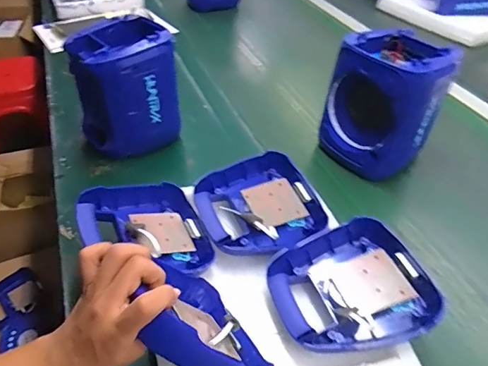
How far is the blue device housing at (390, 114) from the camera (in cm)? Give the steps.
Edges: (410, 31), (357, 175)
True span ≈ 27.6 cm
Apparent span = √((410 − 357)² + (175 − 31)²) = 153 px
Focal length ≈ 440 px
Depth = focal length × true span ÷ apparent span = 440 × 27.6 ÷ 153 = 79.4 cm
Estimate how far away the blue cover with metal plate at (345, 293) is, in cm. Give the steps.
Edges: (283, 324), (418, 262)
True span ≈ 18.8 cm
Apparent span = √((418 − 283)² + (324 − 262)²) = 149 px
Depth = focal length × true span ÷ apparent span = 440 × 18.8 ÷ 149 = 55.5 cm
